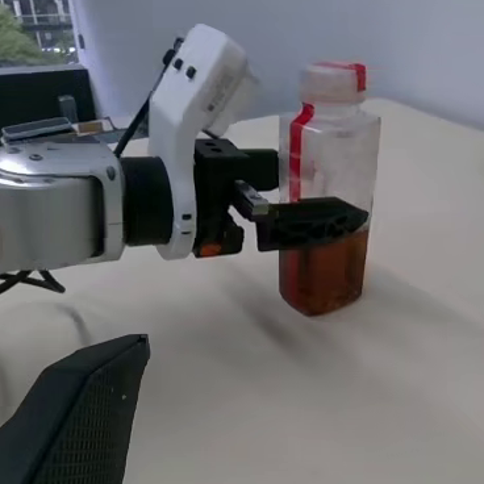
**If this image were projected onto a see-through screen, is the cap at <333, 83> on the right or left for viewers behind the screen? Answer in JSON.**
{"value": "left"}

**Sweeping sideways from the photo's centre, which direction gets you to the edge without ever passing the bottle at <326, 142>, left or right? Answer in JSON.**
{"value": "left"}

